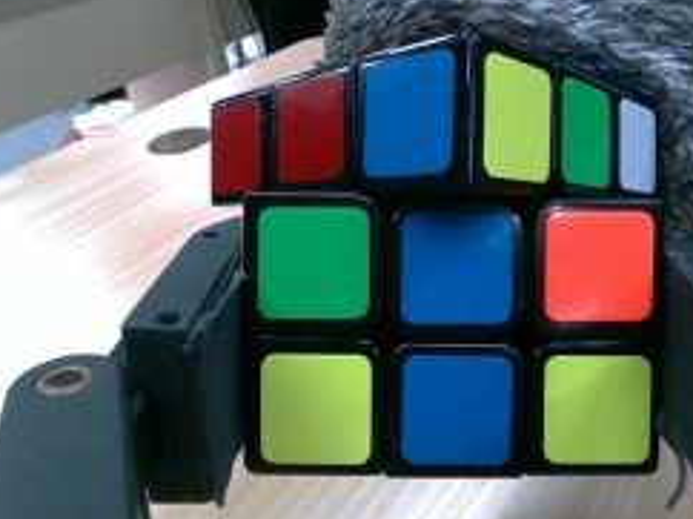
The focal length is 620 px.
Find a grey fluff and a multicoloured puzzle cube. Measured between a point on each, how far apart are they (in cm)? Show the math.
Grey fluff: at (634, 7), depth ≈ 12.2 cm
Multicoloured puzzle cube: at (433, 167), depth ≈ 8.1 cm
Difference in the image plane ≈ 5.8 cm
Depth difference = 12.2 - 8.1 = 4.1 cm
Distance = √(difference in the image plane² + depth difference²) = √(5.8² + 4.1²) = 7.1 cm
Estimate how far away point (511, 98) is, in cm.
8.1
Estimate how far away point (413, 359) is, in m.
0.088
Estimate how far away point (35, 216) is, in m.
0.388
